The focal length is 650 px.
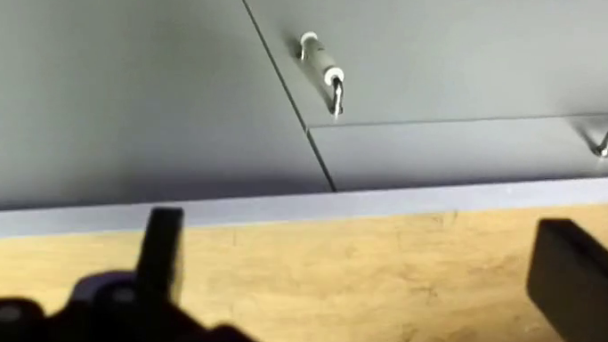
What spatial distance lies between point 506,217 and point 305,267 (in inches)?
5.58

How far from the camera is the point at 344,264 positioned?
458 millimetres

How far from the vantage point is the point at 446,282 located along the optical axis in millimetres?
493

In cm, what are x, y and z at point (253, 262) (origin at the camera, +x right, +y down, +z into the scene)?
(-3.5, 6.1, 43.7)

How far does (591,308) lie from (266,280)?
32.2cm

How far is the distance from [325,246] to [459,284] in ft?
0.39

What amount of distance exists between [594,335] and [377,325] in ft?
1.22

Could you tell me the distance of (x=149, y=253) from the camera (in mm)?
131

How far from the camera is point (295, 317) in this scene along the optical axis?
0.48 meters

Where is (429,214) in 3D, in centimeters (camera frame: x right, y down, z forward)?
(8.2, 2.9, 45.0)

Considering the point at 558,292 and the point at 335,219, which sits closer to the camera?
the point at 558,292

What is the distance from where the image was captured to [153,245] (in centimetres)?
13.5

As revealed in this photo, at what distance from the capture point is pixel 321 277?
18.11 inches

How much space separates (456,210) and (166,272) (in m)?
0.35

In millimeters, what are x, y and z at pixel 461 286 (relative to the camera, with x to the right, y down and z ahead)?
(114, 85, 498)

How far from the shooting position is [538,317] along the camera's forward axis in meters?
0.54

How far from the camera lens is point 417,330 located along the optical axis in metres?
0.52

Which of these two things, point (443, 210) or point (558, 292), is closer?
point (558, 292)

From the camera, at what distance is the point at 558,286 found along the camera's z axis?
155mm

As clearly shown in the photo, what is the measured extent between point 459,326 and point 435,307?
0.03 metres
